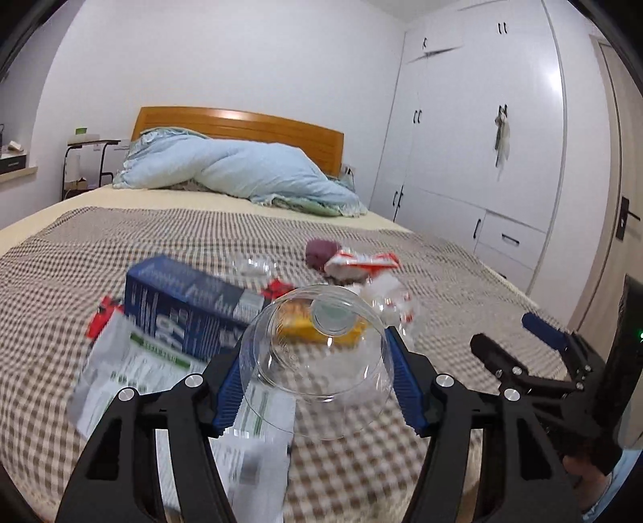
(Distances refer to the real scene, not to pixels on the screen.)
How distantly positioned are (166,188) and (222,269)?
1.17 meters

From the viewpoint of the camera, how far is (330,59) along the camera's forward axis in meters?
1.63

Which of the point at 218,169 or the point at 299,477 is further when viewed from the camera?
the point at 218,169

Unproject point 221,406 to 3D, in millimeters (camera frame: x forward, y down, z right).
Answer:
(72, 47, -33)

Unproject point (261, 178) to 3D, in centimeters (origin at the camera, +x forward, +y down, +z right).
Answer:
(108.6, -42.3, -25.9)

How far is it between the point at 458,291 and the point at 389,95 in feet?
7.60

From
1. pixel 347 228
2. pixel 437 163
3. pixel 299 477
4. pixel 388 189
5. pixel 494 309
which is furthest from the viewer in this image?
pixel 388 189

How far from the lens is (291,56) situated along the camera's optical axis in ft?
5.02

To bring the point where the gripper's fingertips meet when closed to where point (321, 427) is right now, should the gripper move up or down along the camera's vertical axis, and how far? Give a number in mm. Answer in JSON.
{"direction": "down", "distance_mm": 40}

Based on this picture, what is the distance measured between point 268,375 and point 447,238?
162.4 cm

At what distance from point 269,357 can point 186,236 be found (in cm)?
42.9

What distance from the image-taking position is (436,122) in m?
1.47

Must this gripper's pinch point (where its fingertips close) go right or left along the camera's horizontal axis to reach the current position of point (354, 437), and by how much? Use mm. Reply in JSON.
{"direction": "right", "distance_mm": 26}

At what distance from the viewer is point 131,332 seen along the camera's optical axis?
147 millimetres

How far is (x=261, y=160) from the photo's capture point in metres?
1.11

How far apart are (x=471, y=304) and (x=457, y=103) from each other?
5.382 feet

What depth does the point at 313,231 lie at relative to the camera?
0.72 m

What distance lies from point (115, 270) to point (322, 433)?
33.7 centimetres

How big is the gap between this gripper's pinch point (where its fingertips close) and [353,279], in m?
0.31

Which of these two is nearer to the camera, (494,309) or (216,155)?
(494,309)

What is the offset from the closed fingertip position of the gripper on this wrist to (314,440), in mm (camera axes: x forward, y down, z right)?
(2, 74, -1)

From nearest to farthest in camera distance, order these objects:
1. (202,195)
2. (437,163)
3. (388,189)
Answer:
(202,195), (437,163), (388,189)

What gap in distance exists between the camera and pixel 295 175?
1103 millimetres

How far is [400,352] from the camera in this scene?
99 millimetres

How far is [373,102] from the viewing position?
6.290 feet

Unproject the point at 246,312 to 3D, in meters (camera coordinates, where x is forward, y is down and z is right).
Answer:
(0.175, 0.031, -0.051)

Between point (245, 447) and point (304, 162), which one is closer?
point (245, 447)
